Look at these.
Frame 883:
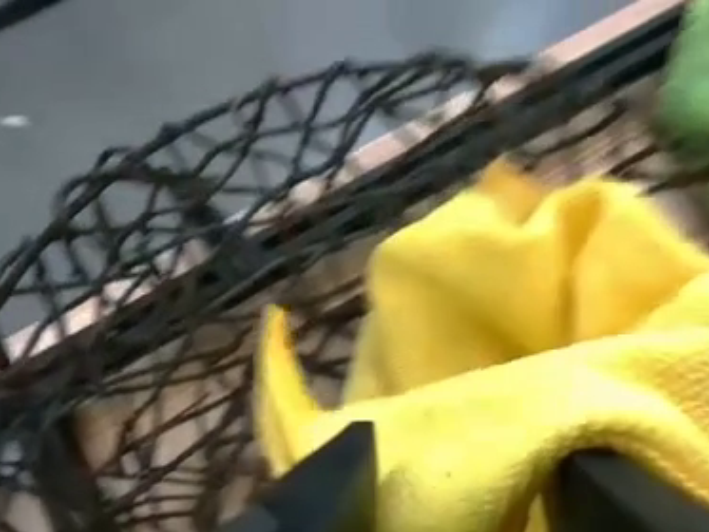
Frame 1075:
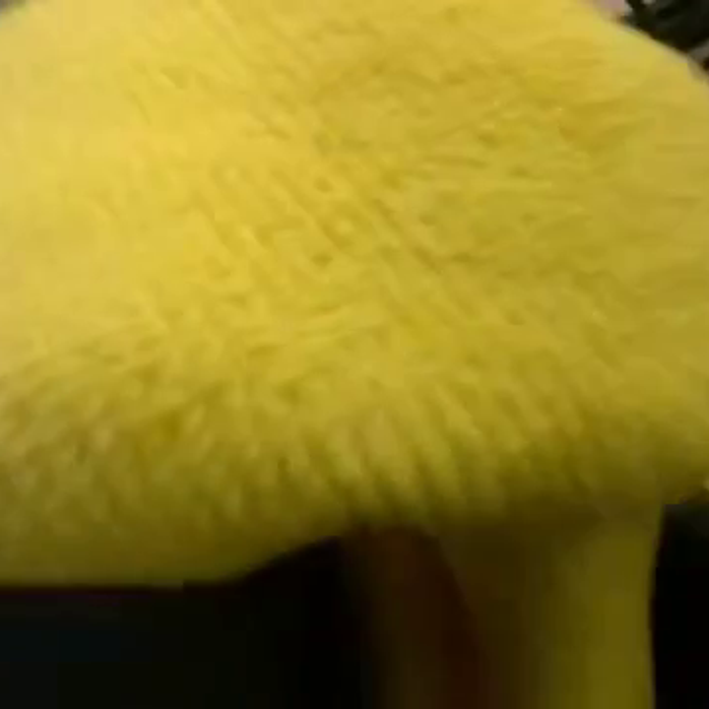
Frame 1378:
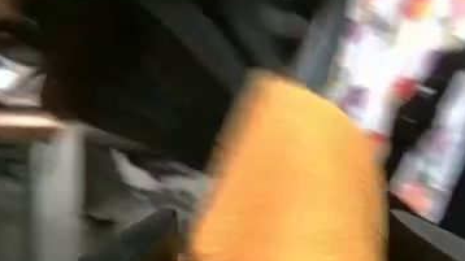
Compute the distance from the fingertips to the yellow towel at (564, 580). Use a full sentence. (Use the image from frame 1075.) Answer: Measured at the fingertips, my distance to the yellow towel at (564, 580) is 0.047 metres.
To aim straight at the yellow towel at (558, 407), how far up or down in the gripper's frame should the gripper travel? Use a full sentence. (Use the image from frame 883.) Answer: In the gripper frame, the yellow towel at (558, 407)'s up/down displacement from the approach line is 0.016 metres up.
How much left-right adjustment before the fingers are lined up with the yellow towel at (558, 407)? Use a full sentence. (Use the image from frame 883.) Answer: The horizontal offset in the image from the tool tip to the yellow towel at (558, 407) is 0.012 metres to the right.
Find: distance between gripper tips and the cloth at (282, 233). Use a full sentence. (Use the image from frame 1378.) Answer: The gap between the jaw tips and the cloth at (282, 233) is about 0.022 metres.
